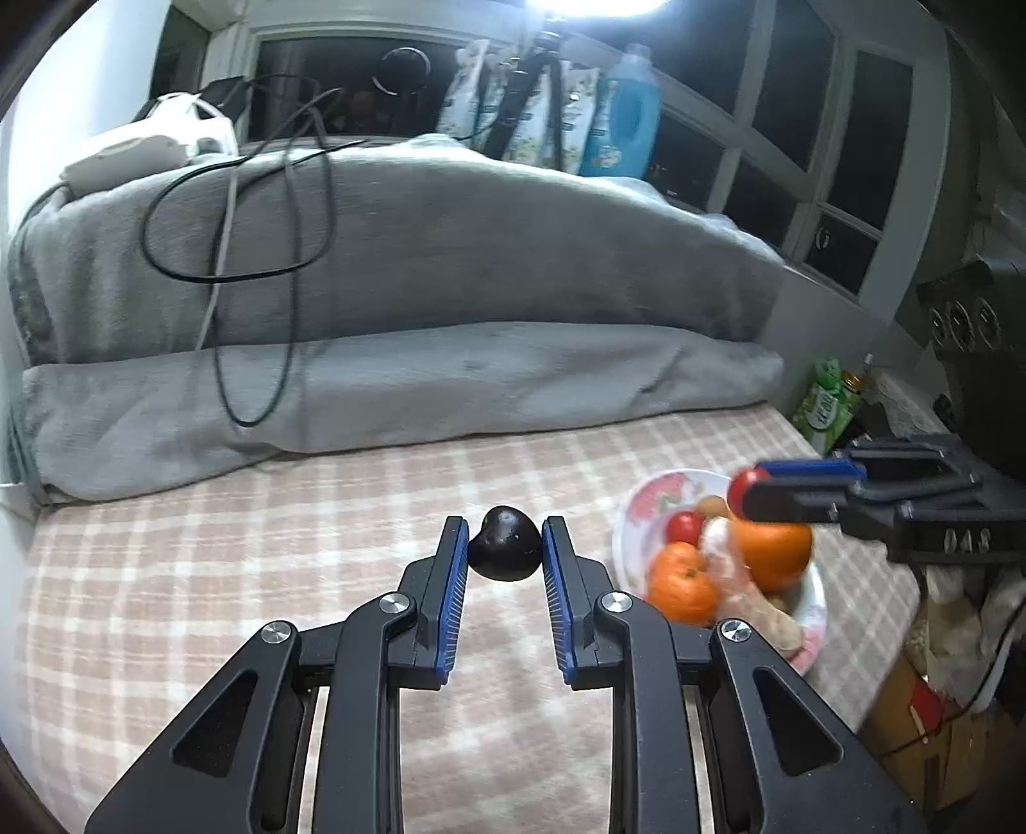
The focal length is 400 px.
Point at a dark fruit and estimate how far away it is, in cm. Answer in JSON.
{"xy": [503, 544], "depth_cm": 11.5}
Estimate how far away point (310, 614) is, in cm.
17.6
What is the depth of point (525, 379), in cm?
30.5
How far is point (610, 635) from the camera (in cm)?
7.3
